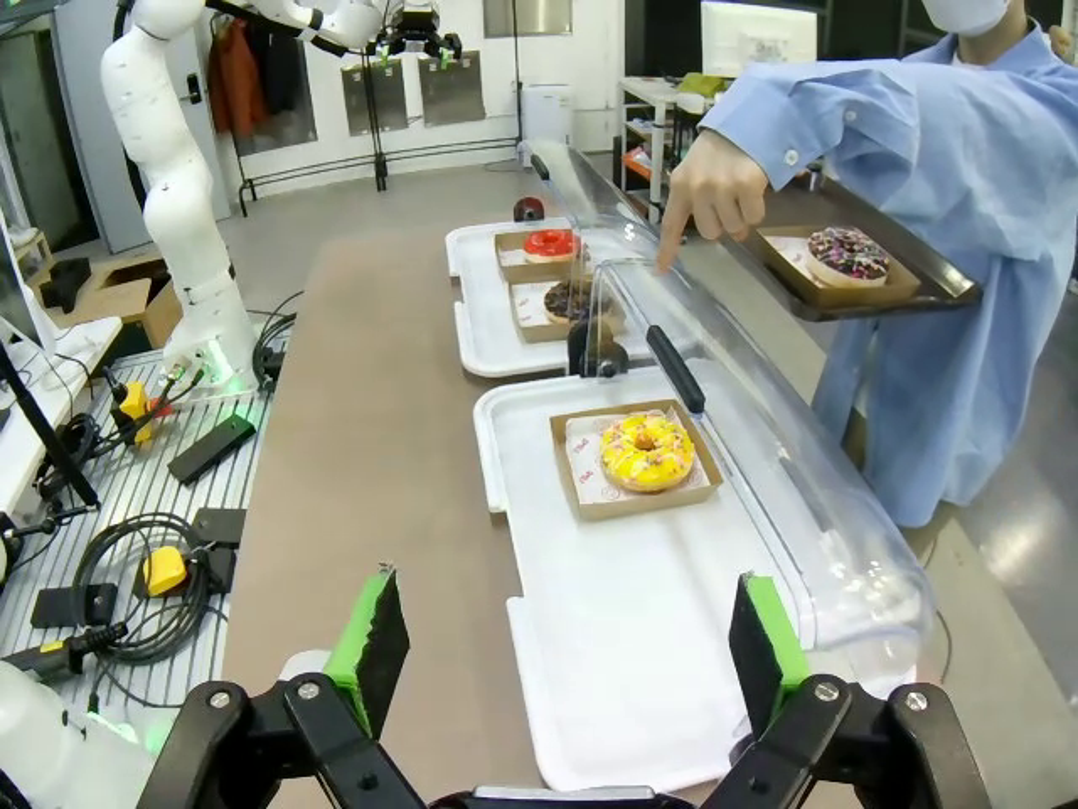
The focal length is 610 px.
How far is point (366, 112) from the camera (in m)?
3.610
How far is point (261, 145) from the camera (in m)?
3.588
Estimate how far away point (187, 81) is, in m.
2.962
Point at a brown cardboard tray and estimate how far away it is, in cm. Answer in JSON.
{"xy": [679, 496], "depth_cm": 56.6}
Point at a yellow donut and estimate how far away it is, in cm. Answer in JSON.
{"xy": [649, 450], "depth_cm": 60.1}
